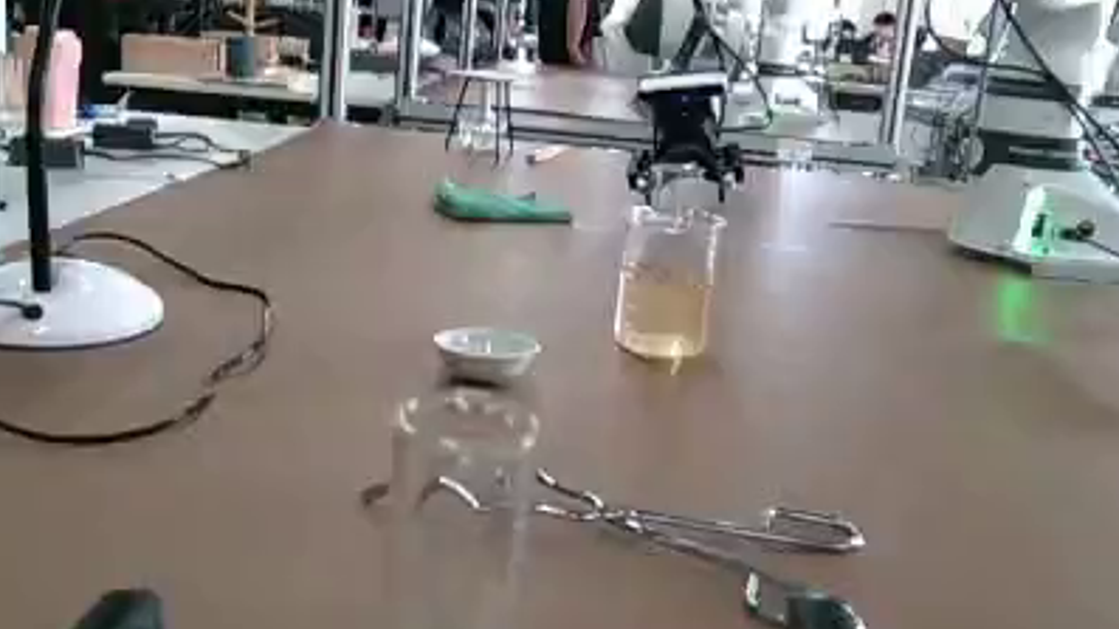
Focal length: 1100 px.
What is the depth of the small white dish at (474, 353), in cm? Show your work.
Physical size ~ 5.8 cm
Opposite edges: (441, 356), (534, 356)
Size in pixels = 534 - 441 = 93 px
Depth = focal length * physical size / size in pixels = 1100 * 5.8 / 93 = 68.6 cm
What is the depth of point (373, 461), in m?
0.557
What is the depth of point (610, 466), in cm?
58.2
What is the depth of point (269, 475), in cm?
53.1
